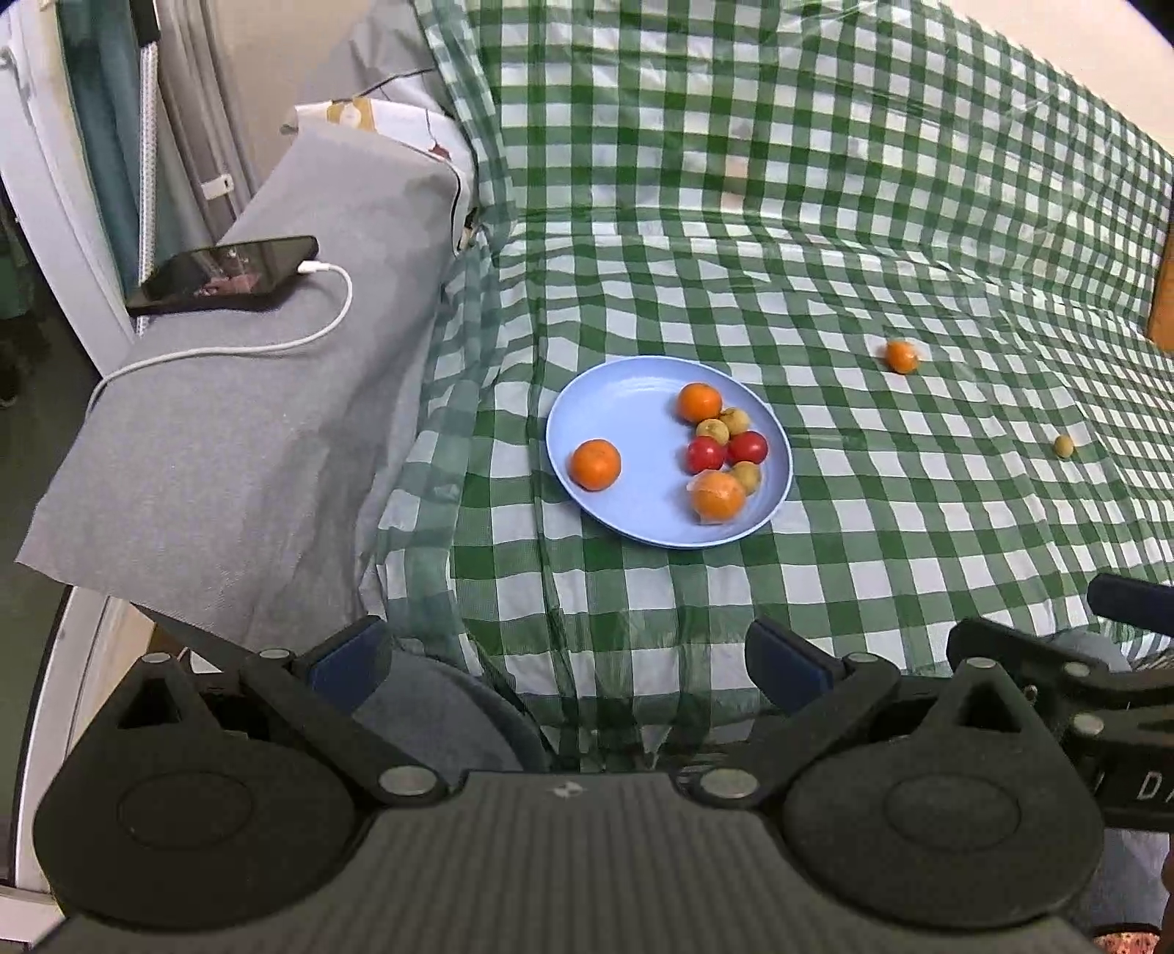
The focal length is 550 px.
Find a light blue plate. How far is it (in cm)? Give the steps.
Pixel: (631, 411)
Edges: (557, 397), (780, 508)
Apparent size = √((780 - 557)² + (508 - 397)²) = 249 px
Actual size ≈ 19.6 cm
Distance = focal length × actual size / apparent size = 550 × 19.6 / 249 = 43.3 cm
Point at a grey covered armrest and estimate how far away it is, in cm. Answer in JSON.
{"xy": [242, 440], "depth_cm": 26.0}
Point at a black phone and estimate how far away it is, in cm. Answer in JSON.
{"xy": [224, 274], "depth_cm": 30.5}
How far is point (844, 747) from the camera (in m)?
0.07
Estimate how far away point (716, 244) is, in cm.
61.7
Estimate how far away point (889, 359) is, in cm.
51.1
